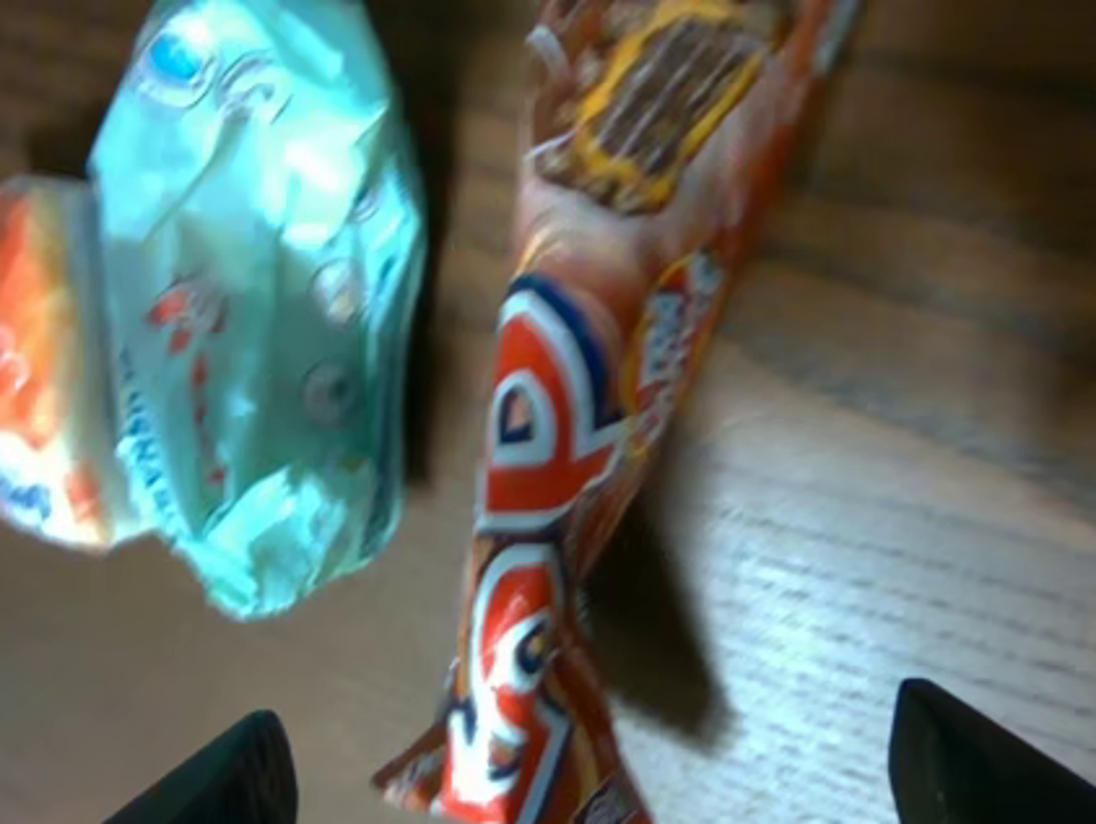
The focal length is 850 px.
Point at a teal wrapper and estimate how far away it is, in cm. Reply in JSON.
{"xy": [250, 154], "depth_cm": 12.2}
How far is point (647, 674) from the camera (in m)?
0.160
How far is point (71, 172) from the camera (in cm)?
19.6
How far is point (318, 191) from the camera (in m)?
0.126
